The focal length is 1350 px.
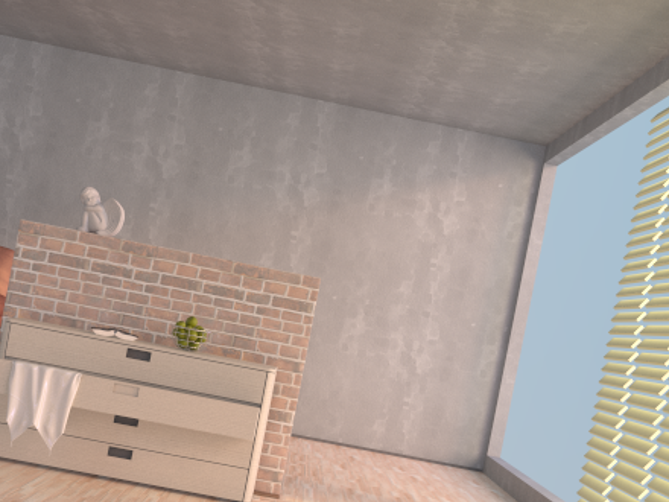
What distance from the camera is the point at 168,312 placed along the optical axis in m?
6.32

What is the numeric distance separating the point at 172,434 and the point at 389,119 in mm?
4720

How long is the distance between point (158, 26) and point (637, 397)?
4074mm

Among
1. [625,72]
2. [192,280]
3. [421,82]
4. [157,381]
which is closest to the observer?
[157,381]

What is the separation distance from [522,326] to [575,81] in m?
2.68

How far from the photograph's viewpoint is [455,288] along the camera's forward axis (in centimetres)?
1001

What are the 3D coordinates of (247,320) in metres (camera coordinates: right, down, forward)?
(-0.41, 0.33, 6.32)

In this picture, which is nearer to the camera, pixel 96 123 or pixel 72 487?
pixel 72 487

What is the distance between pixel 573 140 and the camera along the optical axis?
892 cm

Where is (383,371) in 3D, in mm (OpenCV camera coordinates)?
(367, 897, 9969)

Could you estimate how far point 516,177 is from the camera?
10.1m

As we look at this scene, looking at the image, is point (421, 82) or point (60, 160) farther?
point (60, 160)

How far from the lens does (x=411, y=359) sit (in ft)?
32.7

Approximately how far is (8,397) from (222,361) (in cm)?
91

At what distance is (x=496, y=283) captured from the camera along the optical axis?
32.9 feet

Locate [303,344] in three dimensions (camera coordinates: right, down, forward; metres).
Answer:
(-0.15, 0.44, 6.32)

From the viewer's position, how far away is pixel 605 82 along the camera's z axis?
7588 mm

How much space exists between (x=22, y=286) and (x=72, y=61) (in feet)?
13.3

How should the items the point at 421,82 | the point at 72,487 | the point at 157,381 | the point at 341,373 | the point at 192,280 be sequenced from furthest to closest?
the point at 341,373
the point at 421,82
the point at 192,280
the point at 157,381
the point at 72,487

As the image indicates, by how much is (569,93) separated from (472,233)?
7.11 feet

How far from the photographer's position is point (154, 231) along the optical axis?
999 centimetres

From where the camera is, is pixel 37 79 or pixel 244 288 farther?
pixel 37 79

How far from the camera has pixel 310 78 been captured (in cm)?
927
